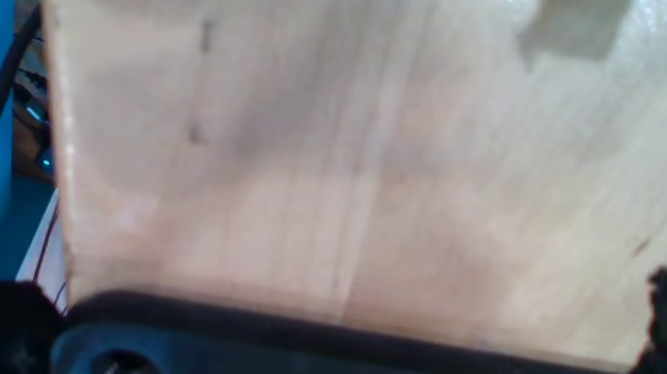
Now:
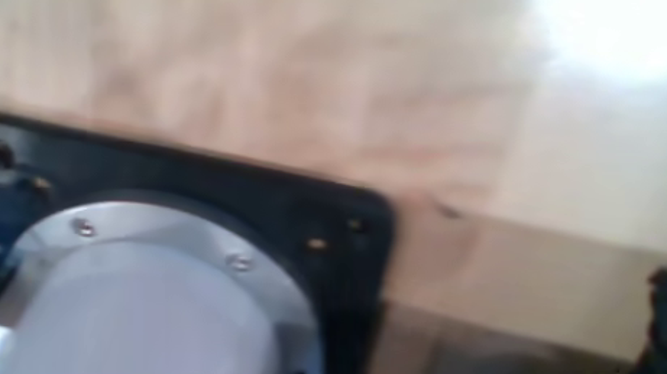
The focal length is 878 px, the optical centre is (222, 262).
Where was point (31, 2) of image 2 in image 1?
[253, 84]
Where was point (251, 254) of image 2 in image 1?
out of view
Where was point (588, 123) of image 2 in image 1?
out of view
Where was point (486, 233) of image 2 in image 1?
out of view
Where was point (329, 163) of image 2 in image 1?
out of view
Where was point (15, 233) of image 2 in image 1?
out of view
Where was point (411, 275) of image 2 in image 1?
out of view
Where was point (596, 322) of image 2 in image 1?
out of view
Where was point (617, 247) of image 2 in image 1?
out of view
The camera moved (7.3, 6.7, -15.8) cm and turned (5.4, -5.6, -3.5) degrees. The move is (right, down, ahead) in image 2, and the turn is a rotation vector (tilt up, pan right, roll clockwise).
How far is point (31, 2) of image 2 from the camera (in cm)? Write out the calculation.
Match in image 1: (253, 84)
Lens distortion: small
Corrected for the turn = (253, 84) rotated by (-5.4, 5.6, 3.5) degrees = (347, 172)
Disparity in x = 347 − 31 = 316 px
Pixels from centre = 347 − 222 = 125 px
Depth = (focal length × move right − pixels from centre × move ahead) ÷ disparity = (878 × 7.3 − 125 × (-15.8)) ÷ 316 = (6409.4 − (-1975)) ÷ 316 = 8384.4 ÷ 316 = 26.5 cm
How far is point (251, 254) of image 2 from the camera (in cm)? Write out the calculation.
Match in image 1: out of view, so can't triangulate
Estimated depth ≈ 28.5 cm
